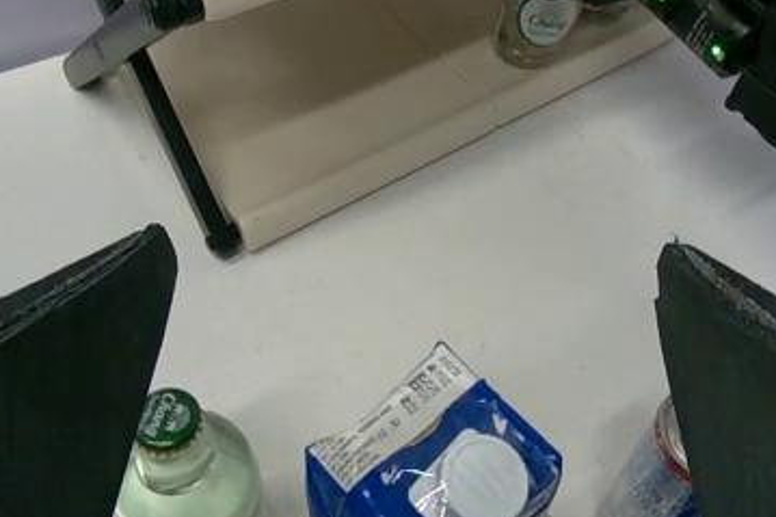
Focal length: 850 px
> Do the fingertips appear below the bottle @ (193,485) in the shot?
no
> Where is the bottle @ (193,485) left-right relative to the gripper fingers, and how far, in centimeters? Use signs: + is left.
10.0
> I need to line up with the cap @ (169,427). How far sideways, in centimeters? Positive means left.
10.4
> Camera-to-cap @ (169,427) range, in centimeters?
33.3
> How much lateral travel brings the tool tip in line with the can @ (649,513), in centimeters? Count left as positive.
-10.7
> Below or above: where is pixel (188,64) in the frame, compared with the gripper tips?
above
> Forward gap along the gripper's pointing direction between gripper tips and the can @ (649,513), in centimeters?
5.1
